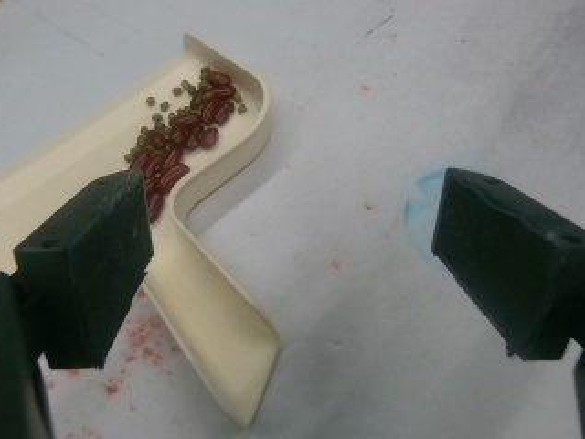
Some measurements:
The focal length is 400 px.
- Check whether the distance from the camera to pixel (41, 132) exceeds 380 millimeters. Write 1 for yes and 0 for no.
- 0
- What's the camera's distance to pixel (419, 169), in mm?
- 173 millimeters
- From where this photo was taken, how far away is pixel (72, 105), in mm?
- 229 millimeters
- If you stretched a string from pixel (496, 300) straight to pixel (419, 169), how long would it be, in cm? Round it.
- 9 centimeters
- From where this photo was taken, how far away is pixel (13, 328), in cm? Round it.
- 6 centimeters
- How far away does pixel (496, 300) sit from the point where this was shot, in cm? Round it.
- 9 centimeters
